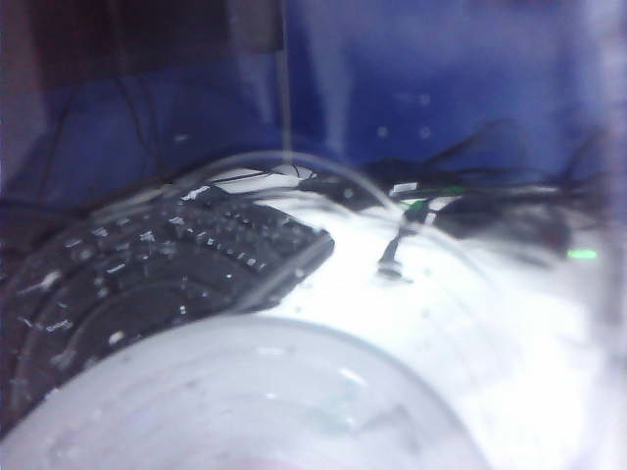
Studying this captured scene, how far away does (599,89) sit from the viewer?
43.0 cm

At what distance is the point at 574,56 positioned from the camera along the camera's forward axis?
1.411 feet

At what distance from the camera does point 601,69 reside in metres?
0.424
